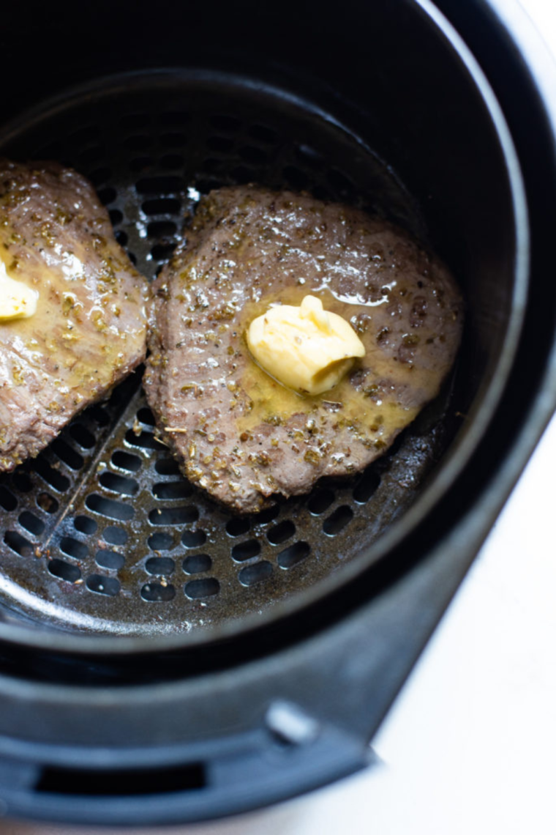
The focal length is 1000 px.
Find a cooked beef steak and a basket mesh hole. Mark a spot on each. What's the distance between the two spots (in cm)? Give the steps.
Cooked beef steak: at (244, 398), depth ≈ 32.7 cm
Basket mesh hole: at (173, 515), depth ≈ 34.2 cm
Offset in the image plane ≈ 4.7 cm
Depth offset = 34.2 - 32.7 = 1.5 cm
Straight-line distance = sqrt(offset in the image plane^2 + depth offset^2) = sqrt(4.7^2 + 1.5^2) = 4.9 cm
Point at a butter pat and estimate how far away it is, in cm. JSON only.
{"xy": [304, 345], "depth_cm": 31.2}
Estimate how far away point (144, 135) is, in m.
0.358
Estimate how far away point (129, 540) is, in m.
0.340
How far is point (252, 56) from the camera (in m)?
0.356
